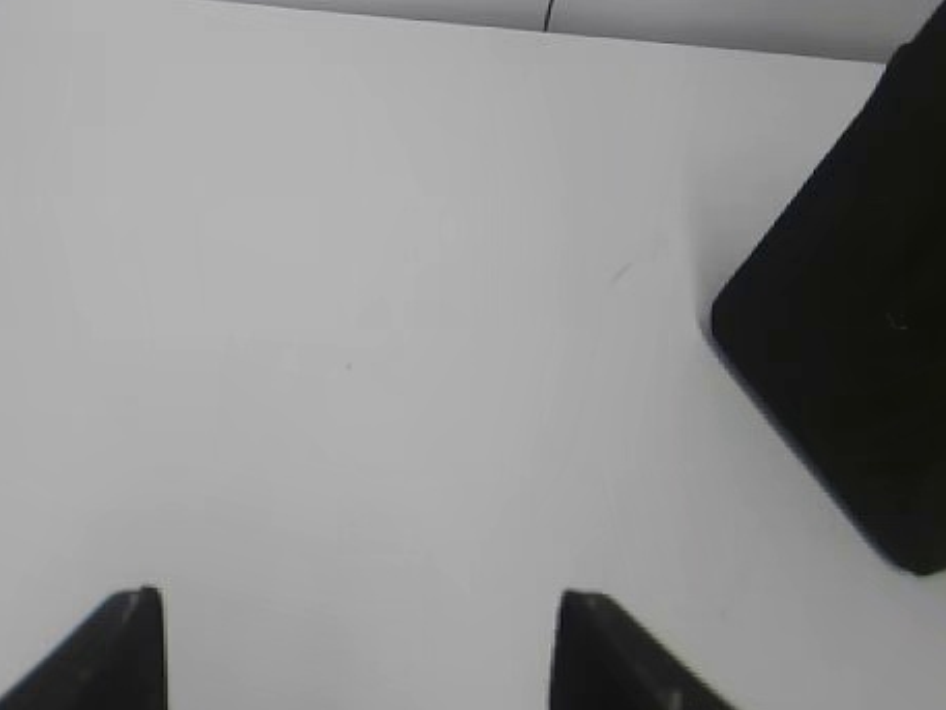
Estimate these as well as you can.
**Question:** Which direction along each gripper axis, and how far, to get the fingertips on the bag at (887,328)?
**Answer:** right: 8.2 inches / down: 1.8 inches / forward: 11.0 inches

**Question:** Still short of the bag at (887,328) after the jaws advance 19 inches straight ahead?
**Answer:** no

